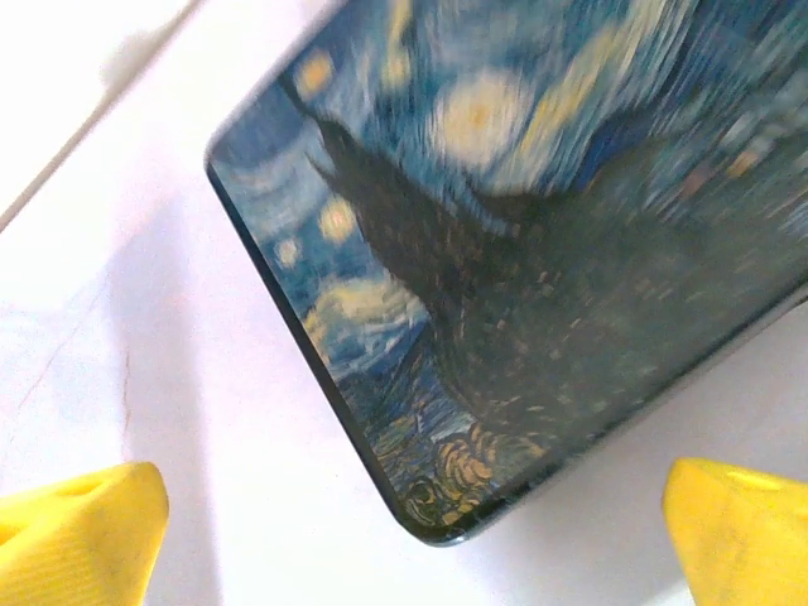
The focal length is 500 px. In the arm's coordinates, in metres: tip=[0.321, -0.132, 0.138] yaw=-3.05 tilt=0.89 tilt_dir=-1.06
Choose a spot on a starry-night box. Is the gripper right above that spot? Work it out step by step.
Starry-night box: pixel (543, 291)
Spot straight below the gripper: (479, 478)
Gap right in the picture: about 0.021 m
Gap up in the picture: about 0.045 m
Picture right, in the arm's axes = (cos(yaw), sin(yaw)) = (cos(-3.05), sin(-3.05)) = (-0.996, -0.091)
Picture up, in the arm's axes = (-sin(yaw), cos(yaw)) = (0.091, -0.996)
Move = gap right * picture right + gap up * picture up = 0.021 * (-0.996, -0.091) + 0.045 * (0.091, -0.996) = (-0.017, -0.047) m
Target = tip + move = (0.321, -0.132) + (-0.017, -0.047) = (0.304, -0.179) m
Distance to move = sqrt((-0.017)^2 + (-0.047)^2) = 0.050 m
Lined up (within 0.02 m)? 0.050 >= 0.02, so no
